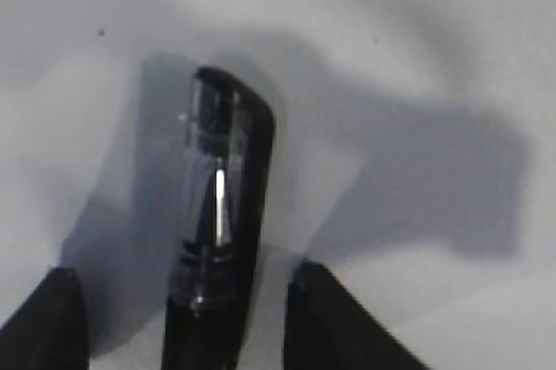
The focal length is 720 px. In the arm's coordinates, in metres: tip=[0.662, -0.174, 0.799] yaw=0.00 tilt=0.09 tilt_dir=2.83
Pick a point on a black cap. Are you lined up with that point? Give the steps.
Black cap: pixel (215, 209)
Spot straight below the gripper: (182, 287)
Error right in the image ≈ 0.005 m
Error up in the image ≈ 0.018 m
Image right, in the arm's axes = (cos(yaw), sin(yaw)) = (cos(0.00), sin(0.00)) = (1.000, 0.000)
Image up, in the arm's axes = (-sin(yaw), cos(yaw)) = (0.000, 1.000)
Move = error right * image right + error up * image up = 0.005 * (1.000, 0.000) + 0.018 * (0.000, 1.000) = (0.005, 0.018) m
Target = tip + move = (0.662, -0.174) + (0.005, 0.018) = (0.667, -0.156) m
Length of the move = sqrt(0.005^2 + 0.018^2) = 0.019 m
Lined up (within 0.02 m)? 0.019 < 0.02, so yes
